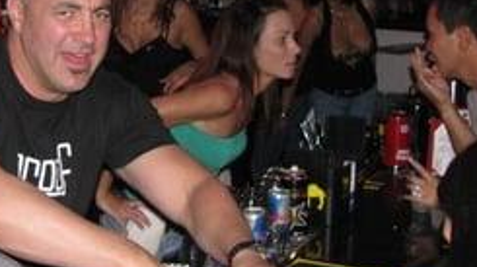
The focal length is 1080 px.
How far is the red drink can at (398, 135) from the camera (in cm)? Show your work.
Edges: (397, 111), (397, 166)
True size ≈ 20.2 cm
Size in the image = 166 - 111 = 55 px
Distance from the camera = focal length × true size / size in the image = 1080 × 20.2 / 55 = 396.7 cm
